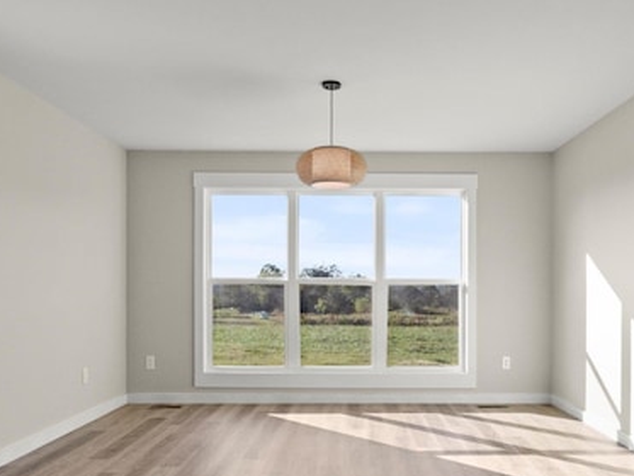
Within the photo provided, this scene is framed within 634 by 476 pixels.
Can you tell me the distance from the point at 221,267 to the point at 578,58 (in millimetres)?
4174

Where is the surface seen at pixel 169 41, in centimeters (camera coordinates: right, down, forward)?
(-84, -112, 377)

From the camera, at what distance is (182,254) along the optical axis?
6682mm

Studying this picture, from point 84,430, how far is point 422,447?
9.13 feet

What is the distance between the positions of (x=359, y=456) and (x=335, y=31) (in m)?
2.80

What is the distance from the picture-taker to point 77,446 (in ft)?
15.8

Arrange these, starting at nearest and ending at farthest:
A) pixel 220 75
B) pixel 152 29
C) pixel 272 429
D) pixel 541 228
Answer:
pixel 152 29 < pixel 220 75 < pixel 272 429 < pixel 541 228

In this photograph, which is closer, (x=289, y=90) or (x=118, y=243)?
(x=289, y=90)

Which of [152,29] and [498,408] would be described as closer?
[152,29]

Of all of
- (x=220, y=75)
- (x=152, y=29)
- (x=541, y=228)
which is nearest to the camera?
(x=152, y=29)

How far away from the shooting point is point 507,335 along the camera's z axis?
21.0ft

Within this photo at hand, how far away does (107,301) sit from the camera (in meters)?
6.20

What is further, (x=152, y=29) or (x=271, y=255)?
(x=271, y=255)

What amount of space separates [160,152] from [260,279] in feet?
5.50

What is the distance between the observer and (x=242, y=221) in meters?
6.82

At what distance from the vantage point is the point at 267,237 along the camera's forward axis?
267 inches

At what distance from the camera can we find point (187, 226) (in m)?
6.69

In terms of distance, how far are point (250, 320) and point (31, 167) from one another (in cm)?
271

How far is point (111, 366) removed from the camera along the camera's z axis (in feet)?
20.5

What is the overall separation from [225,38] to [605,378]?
3848 millimetres

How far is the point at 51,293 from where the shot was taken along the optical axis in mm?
5077

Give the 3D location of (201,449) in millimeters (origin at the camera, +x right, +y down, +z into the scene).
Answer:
(-840, 1551, 4669)

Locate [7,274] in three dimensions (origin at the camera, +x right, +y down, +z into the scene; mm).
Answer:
(-2079, 254, 4477)
